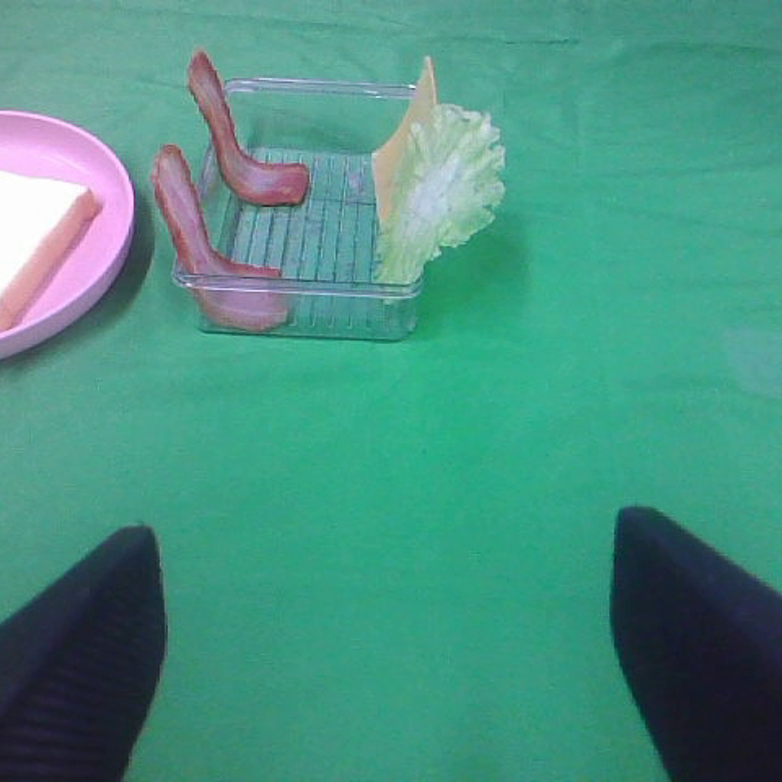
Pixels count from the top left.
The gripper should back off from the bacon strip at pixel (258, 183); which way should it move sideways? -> right
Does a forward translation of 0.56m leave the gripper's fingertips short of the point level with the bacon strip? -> no
